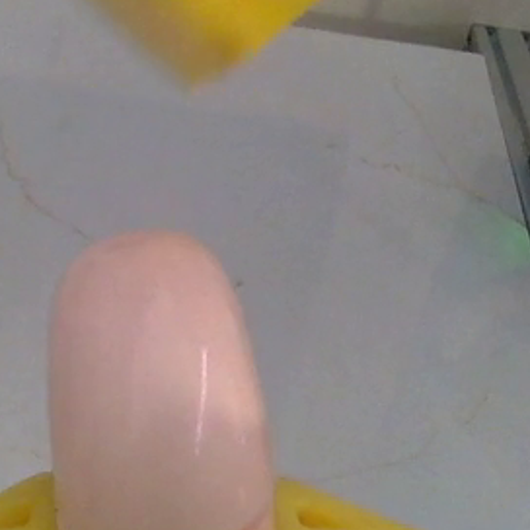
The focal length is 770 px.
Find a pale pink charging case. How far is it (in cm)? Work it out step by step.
Location: (160, 439)
Edge pixels: (53, 476), (270, 459)
Size in the image = sqrt((270 - 53)^2 + (476 - 459)^2) = 218 px
Actual size: about 1.9 cm
Distance from the camera = focal length * actual size / size in the image = 770 * 1.9 / 218 = 6.7 cm
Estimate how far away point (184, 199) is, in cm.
42.1
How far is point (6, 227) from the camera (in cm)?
39.3
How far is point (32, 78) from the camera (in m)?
0.522
